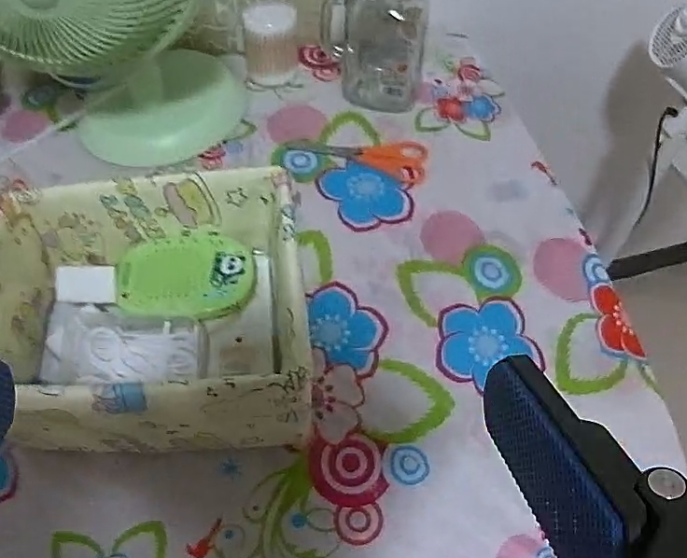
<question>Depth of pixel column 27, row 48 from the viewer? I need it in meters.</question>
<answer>0.349 meters, roughly.</answer>
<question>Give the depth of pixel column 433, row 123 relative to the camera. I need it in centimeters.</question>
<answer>That's 54.7 centimeters.</answer>
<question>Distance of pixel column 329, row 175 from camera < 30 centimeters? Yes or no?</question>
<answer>No.</answer>
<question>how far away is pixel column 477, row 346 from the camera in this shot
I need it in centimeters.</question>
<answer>That's 40.8 centimeters.</answer>
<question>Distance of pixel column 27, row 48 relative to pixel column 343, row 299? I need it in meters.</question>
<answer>Estimated: 0.302 meters.</answer>
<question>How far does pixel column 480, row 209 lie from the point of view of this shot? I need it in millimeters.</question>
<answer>Maybe 483 millimeters.</answer>
